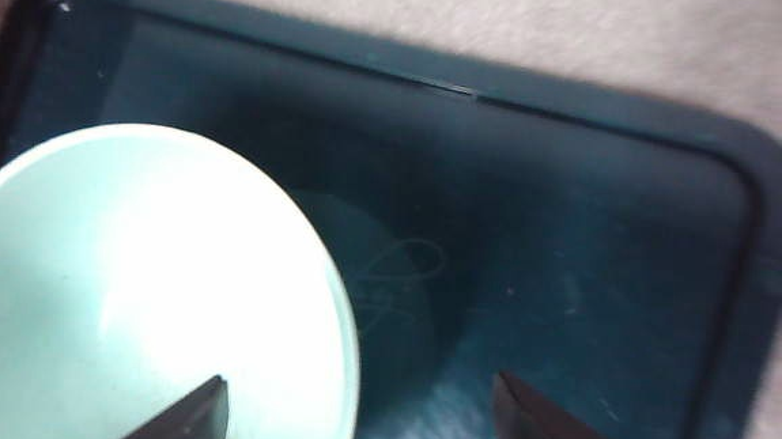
does the black plate at (571, 235) fall within 0.057 meters of gripper tips
True or false?

false

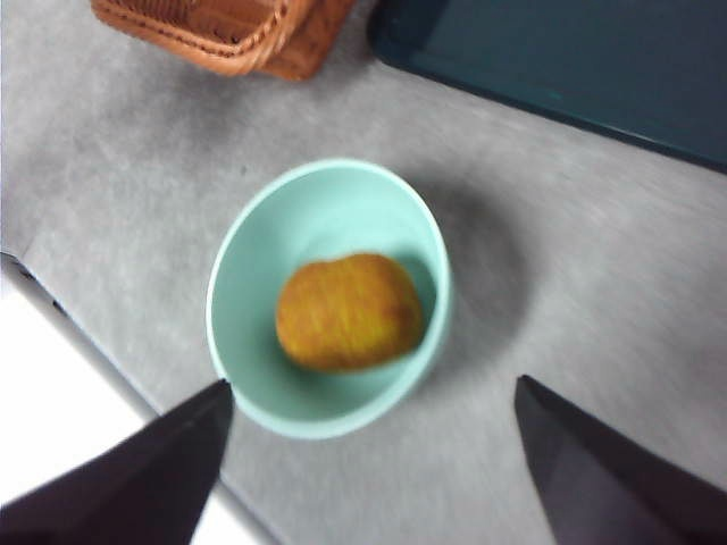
does the brownish-orange fruit at (349, 311) fall within 0.043 meters of gripper tips
True or false?

false

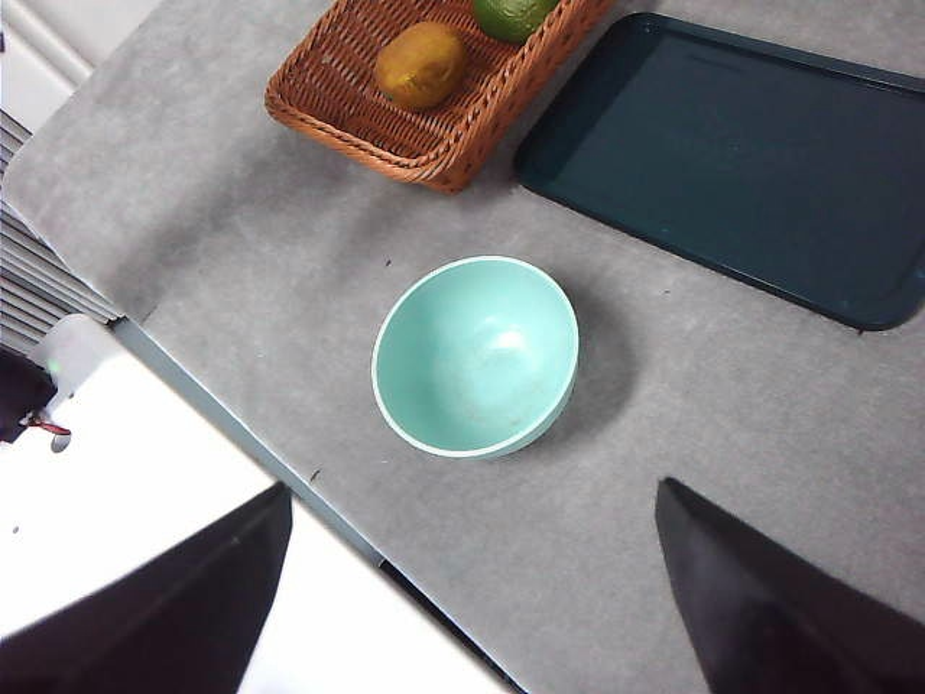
does the dark tray at (762, 159) fall within 0.2 meters of gripper tips
True or false?

false

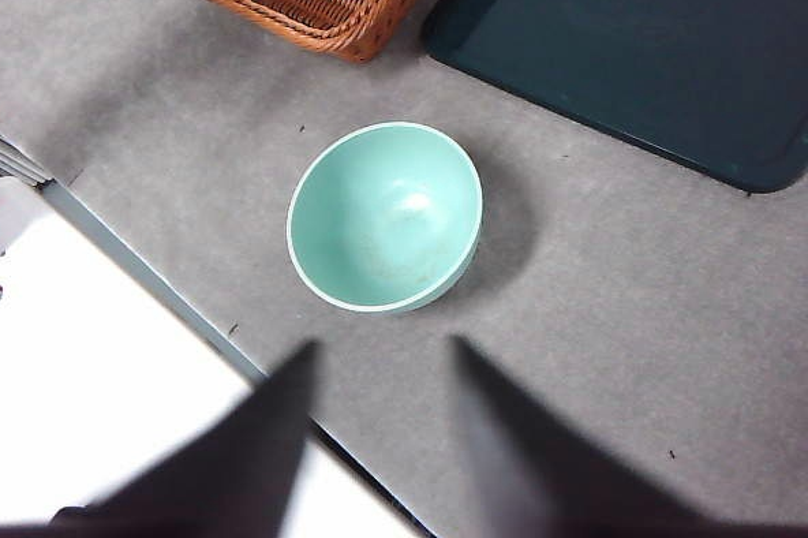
does the dark tray at (654, 32) fall within 0.17 meters of gripper tips
True or false?

false

